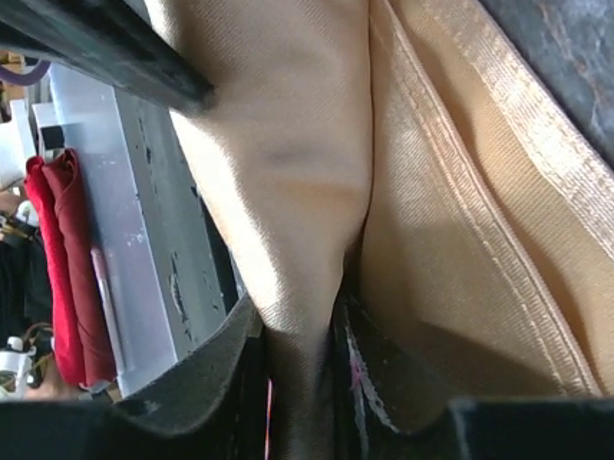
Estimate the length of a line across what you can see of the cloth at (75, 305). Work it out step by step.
True size ≈ 24.9 cm
Opposite edges: (50, 163), (89, 384)
Apparent size = sqrt((89 - 50)^2 + (384 - 163)^2) = 224 px
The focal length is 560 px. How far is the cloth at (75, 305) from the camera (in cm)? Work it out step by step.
Depth = focal length * true size / apparent size = 560 * 24.9 / 224 = 62.2 cm
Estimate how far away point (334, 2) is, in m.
0.104
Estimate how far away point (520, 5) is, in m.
0.085
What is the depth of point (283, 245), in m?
0.110
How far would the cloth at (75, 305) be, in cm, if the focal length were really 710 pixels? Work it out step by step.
Depth = focal length * true size / apparent size = 710 * 24.9 / 224 = 78.9 cm
